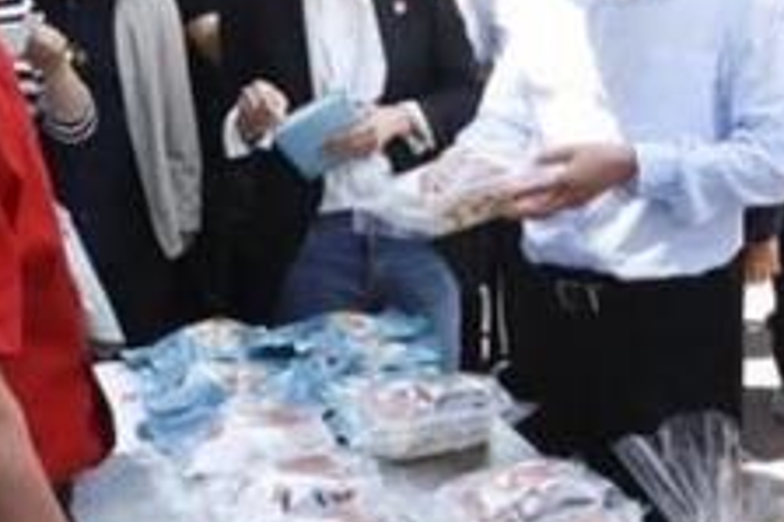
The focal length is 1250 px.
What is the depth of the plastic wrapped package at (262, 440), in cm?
176.9
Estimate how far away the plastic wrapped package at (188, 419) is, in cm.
192.9
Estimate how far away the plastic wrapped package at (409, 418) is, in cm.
185.3
